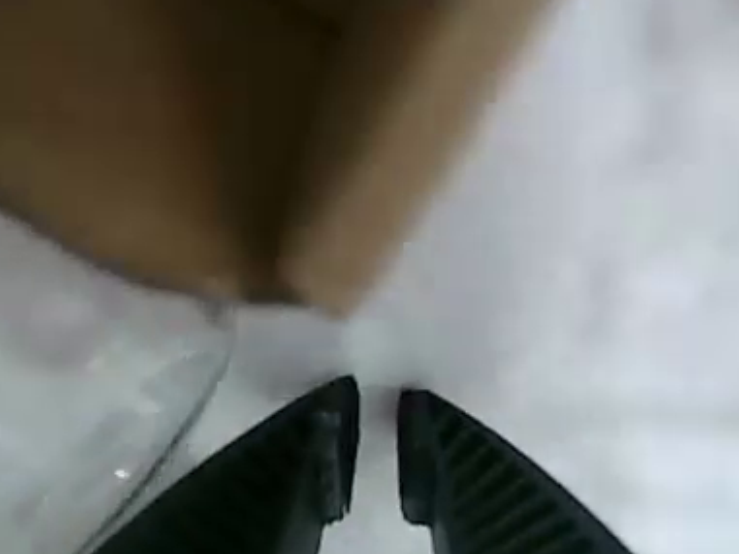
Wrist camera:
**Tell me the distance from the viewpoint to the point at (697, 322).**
around 115 millimeters

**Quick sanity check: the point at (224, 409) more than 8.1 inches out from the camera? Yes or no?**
no

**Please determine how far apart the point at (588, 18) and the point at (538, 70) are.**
around 8 millimeters

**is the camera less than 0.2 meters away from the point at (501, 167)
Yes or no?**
yes

